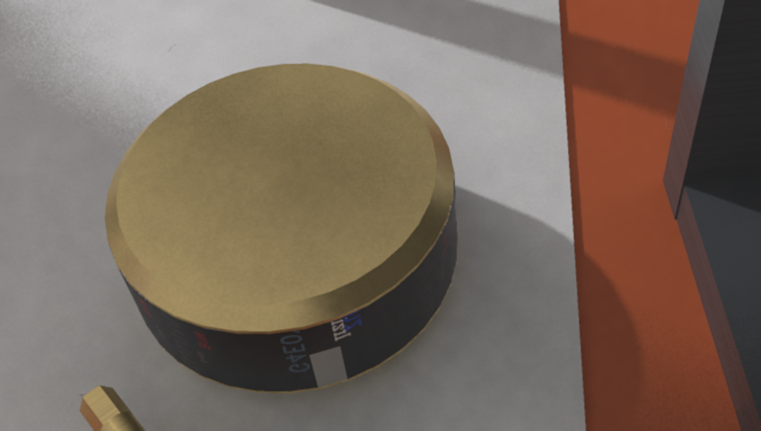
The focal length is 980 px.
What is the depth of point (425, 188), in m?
0.227
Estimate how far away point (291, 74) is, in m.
0.256
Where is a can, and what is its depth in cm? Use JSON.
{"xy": [286, 226], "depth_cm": 22.3}
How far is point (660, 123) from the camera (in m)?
0.284
